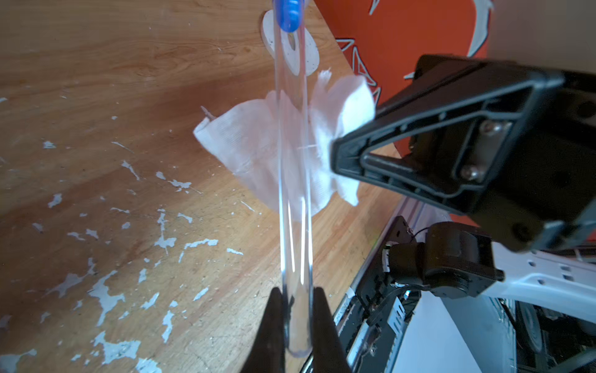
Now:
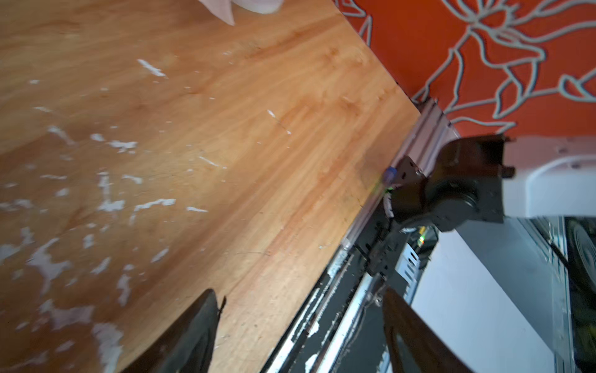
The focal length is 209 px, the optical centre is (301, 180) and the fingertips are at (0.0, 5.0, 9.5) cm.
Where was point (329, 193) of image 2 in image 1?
[340, 245]
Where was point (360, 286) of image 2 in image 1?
[358, 334]
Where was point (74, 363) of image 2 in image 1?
out of view
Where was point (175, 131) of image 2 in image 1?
[223, 176]
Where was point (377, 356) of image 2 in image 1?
out of view
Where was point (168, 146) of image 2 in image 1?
[216, 189]
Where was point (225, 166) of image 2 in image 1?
[261, 212]
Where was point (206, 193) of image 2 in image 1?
[243, 236]
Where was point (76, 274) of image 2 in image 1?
[128, 308]
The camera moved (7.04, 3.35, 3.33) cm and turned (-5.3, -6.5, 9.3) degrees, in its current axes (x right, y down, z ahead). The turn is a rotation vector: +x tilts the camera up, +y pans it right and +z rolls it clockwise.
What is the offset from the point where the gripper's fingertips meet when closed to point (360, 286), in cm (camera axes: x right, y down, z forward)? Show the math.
Same point in image 1: (358, 334)
Lens distortion: small
With the camera's turn undone = (358, 334) rotated by (5.3, 6.5, -9.3) degrees = (403, 299)
Parallax in x = 403 − 360 = 43 px
Pixels from centre = 403 − 301 = 102 px
Depth = (focal length × move right − pixels from centre × move ahead) ÷ parallax = (209 × 7.04 − 102 × 3.33) ÷ 43 = (1471.36 − 339.66) ÷ 43 = 1131.7 ÷ 43 = 26.3 cm
Right of the camera ≈ 7.5 cm
Down from the camera ≈ 12.5 cm
Offset = (right, down, depth) − fingertips = (7.5, 12.5, 26.3) − (0.0, 5.0, 9.5) = (7.5, 7.5, 16.8) cm
Would the fingertips close on that exact spot? no
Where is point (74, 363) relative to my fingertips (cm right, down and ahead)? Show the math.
Same point in image 1: out of view, so can't triangulate
Depth ≈ 15.0 cm
Right of the camera ≈ -16.3 cm
Down from the camera ≈ 12.3 cm
Offset = (right, down, depth) − fingertips = (-16.3, 12.3, 15.0) − (0.0, 5.0, 9.5) = (-16.3, 7.3, 5.5) cm
Would the fingertips close on that exact spot? no
